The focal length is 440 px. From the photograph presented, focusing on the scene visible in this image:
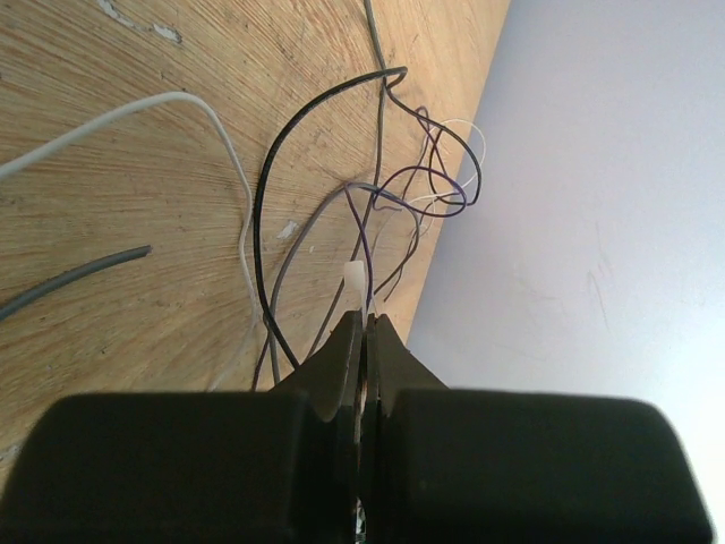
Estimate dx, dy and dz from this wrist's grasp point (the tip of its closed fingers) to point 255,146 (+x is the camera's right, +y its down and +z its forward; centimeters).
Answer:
(-3.3, -6.4, 1.1)

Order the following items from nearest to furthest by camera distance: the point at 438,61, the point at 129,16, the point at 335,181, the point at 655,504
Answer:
the point at 655,504
the point at 129,16
the point at 335,181
the point at 438,61

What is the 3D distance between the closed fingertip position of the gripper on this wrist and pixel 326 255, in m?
0.12

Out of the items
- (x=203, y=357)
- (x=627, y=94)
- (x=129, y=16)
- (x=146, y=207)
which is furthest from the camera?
(x=627, y=94)

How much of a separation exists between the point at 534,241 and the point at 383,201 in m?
0.45

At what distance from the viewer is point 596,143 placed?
663mm

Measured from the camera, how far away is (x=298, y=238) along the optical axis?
0.22 meters

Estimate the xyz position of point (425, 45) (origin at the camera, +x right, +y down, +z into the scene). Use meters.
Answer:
(0.044, -0.163, 0.315)

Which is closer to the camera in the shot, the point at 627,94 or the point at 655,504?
the point at 655,504

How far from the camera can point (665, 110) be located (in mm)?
631

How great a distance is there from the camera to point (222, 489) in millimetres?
30

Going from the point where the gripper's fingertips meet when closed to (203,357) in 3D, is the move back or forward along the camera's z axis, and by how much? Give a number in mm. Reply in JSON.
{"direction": "forward", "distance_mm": 26}

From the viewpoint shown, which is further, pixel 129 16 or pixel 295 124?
pixel 295 124

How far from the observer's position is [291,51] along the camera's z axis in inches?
6.37

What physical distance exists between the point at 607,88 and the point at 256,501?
0.77 meters

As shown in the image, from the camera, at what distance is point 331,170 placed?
232mm

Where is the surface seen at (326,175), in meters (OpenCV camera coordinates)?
(-0.019, -0.051, 0.229)

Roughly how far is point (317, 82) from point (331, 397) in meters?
0.15

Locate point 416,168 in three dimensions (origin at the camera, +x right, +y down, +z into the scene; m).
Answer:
(0.049, -0.097, 0.408)

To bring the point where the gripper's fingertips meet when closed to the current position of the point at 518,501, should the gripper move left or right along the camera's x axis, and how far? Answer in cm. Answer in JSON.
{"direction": "right", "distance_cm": 1.7}

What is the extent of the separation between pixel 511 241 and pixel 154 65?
68.6 cm

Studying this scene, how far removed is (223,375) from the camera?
19.7 centimetres

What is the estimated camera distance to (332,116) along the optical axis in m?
0.21

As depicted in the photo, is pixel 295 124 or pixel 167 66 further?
pixel 295 124

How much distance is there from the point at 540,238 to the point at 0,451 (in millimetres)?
720

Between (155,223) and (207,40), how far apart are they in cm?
5.3

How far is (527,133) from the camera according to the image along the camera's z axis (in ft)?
2.26
